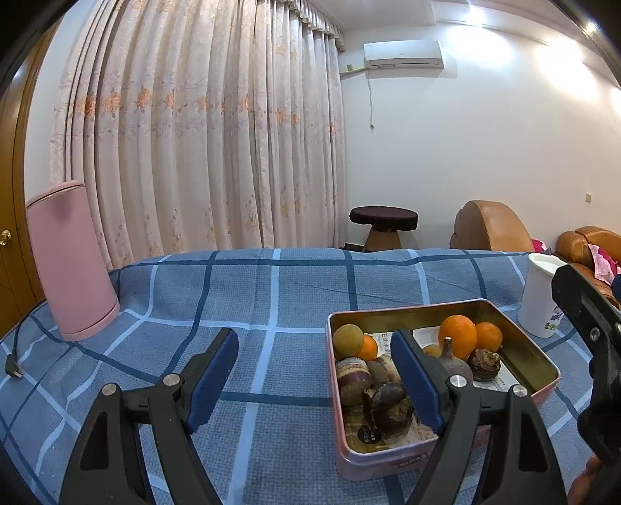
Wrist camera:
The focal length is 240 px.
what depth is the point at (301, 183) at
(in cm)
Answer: approx. 184.1 centimetres
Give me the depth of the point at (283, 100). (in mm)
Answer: approx. 1403 millimetres
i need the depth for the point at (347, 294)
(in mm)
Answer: approx. 320 millimetres
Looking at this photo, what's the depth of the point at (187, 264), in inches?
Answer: approx. 13.6 inches
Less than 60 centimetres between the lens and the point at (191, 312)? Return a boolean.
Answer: true
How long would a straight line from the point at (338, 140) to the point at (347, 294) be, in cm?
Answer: approx. 226.7 centimetres
